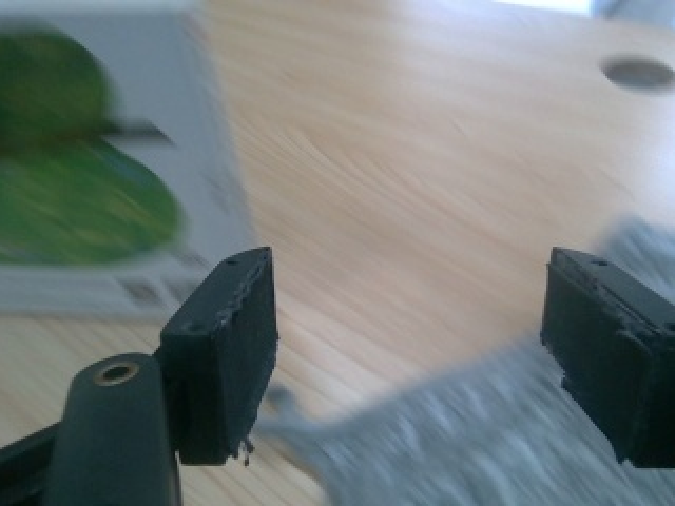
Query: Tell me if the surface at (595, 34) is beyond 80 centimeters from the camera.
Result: no
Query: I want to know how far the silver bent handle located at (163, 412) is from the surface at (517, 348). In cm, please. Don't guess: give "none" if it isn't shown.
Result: none
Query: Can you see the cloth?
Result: yes
